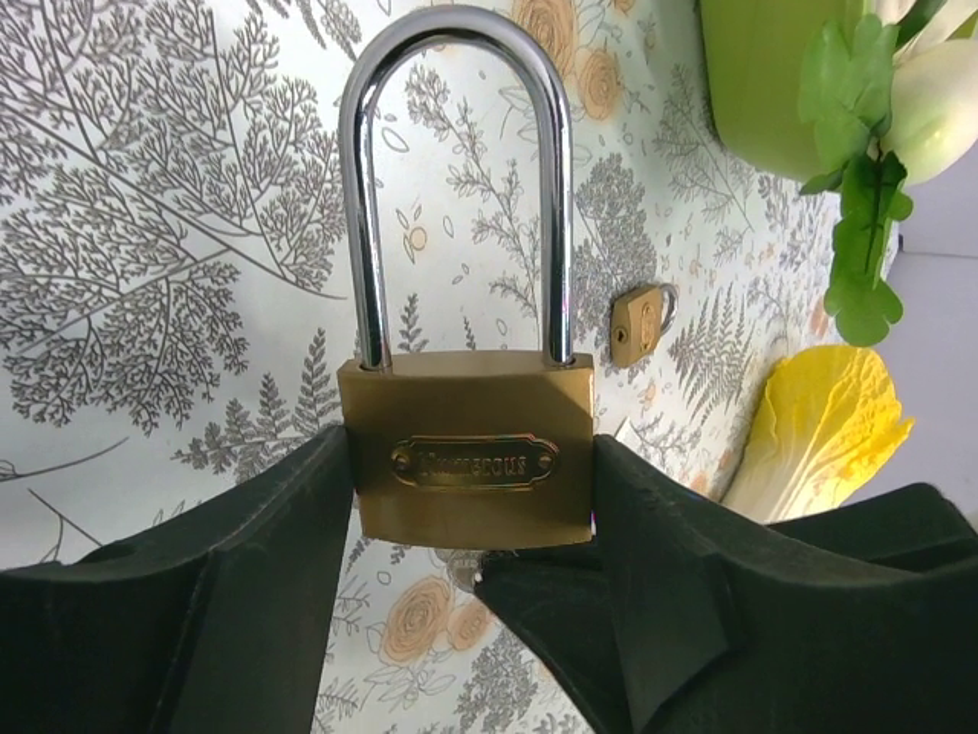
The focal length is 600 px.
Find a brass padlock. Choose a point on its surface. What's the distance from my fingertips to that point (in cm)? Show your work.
Where the fingertips would meet: at (471, 445), depth ≈ 14.9 cm
Brass padlock: at (469, 442), depth ≈ 13.2 cm
Forward = object depth - fingertip depth = 13.2 - 14.9 = -1.7 cm
Right of the fingertips ≈ 0.0 cm
Down from the fingertips ≈ -0.3 cm
Distance = √(forward² + right² + down²) = √((-1.7)² + 0.0² + (-0.3)²) = 1.7 cm
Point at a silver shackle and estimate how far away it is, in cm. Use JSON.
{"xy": [456, 23], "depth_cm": 11.1}
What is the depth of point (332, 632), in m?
0.220
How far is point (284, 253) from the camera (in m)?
0.167
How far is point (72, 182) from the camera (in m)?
0.128
